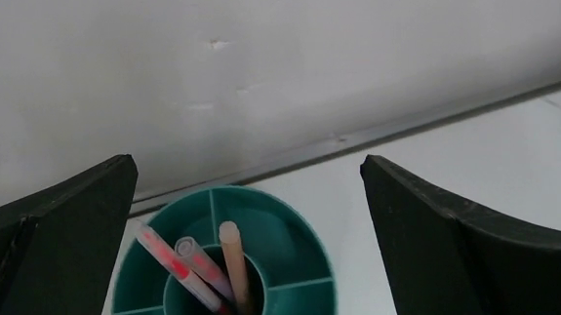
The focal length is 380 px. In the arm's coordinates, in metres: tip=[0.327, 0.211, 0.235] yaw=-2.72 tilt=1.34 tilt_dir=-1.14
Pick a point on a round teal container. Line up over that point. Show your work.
Round teal container: at (168, 308)
Going straight down, the gripper lands at: (267, 233)
Offset right in the image ≈ -0.056 m
Offset up in the image ≈ -0.053 m
Image right, in the arm's axes = (cos(yaw), sin(yaw)) = (cos(-2.72), sin(-2.72)) = (-0.912, -0.409)
Image up, in the arm's axes = (-sin(yaw), cos(yaw)) = (0.409, -0.912)
Move = offset right × image right + offset up × image up = -0.056 × (-0.912, -0.409) + (-0.053) × (0.409, -0.912) = (0.029, 0.071) m
Goal = tip + move = (0.327, 0.211) + (0.029, 0.071) = (0.356, 0.282) m
Distance to move = √(0.029² + 0.071²) = 0.077 m
Lined up before the move (within 0.02 m)? 0.077 ≥ 0.02, so no
